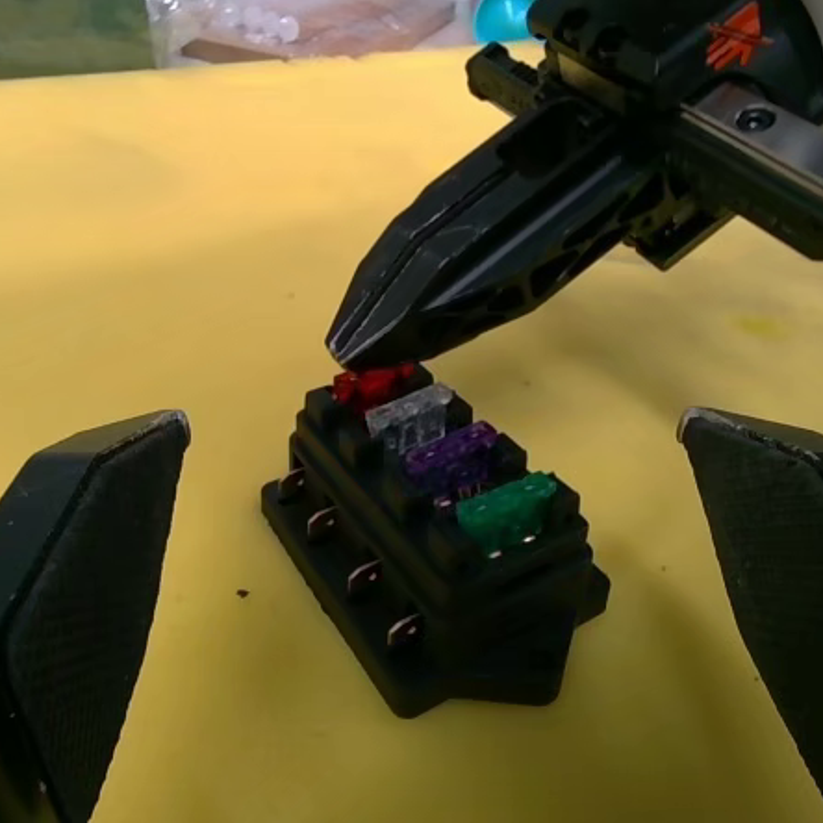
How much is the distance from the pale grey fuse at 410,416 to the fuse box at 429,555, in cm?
I'd say 3 cm.
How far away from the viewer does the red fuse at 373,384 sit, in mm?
The depth is 157 mm.
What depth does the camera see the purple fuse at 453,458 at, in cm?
Looks like 14 cm.
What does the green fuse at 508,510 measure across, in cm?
Around 1 cm, I'd say.
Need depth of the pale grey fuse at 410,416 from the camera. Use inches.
That's 6 in.
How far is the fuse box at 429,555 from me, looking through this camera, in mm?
The depth is 132 mm.
